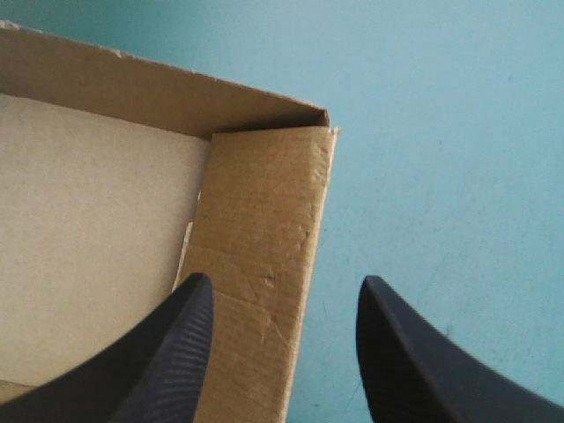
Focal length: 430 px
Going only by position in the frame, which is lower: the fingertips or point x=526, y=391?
point x=526, y=391

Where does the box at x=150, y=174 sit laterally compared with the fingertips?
left: 0.088 m

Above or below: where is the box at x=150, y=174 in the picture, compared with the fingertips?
above

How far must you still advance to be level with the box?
approx. 0.168 m

